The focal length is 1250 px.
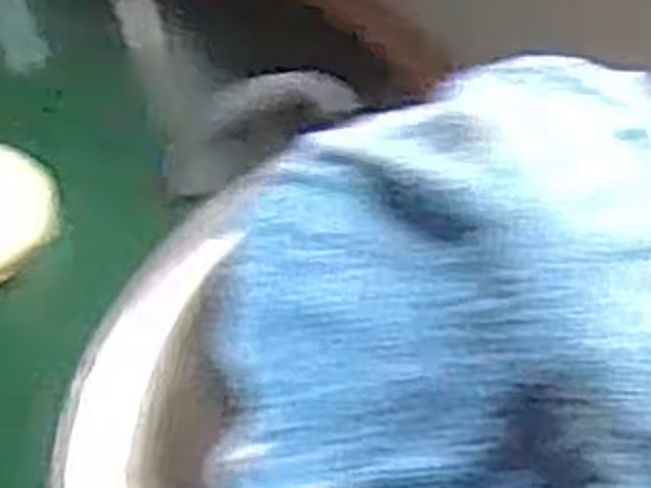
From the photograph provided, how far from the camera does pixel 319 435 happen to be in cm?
42.3

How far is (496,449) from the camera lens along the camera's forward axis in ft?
1.327

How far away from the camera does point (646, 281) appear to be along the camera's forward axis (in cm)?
42.9

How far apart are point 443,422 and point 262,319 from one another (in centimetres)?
8.4

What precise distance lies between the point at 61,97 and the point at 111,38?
0.110 metres

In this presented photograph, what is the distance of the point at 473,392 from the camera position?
0.414 m

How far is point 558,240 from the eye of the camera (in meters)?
0.432

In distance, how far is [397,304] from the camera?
1.454 feet

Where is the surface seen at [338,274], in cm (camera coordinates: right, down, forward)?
(0.6, 1.1, 46.0)

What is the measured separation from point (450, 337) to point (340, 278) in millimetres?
51

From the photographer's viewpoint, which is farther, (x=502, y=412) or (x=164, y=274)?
(x=164, y=274)

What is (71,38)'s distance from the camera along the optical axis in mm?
1452

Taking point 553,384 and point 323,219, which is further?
point 323,219

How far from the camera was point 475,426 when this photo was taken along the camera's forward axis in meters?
0.408

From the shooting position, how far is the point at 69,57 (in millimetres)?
1436

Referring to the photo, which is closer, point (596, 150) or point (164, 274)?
point (596, 150)

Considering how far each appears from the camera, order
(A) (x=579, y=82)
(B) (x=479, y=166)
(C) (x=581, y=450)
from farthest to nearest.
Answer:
(A) (x=579, y=82)
(B) (x=479, y=166)
(C) (x=581, y=450)

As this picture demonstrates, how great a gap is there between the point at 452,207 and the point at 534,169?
0.037 m

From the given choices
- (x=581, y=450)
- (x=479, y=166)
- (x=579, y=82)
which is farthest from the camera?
(x=579, y=82)

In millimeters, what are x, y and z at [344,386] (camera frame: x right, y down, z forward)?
(8, 47, 432)

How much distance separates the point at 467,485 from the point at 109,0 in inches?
45.72

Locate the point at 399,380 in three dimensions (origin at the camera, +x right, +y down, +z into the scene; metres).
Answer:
(0.025, 0.045, 0.426)

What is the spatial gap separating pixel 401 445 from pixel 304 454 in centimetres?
3.1
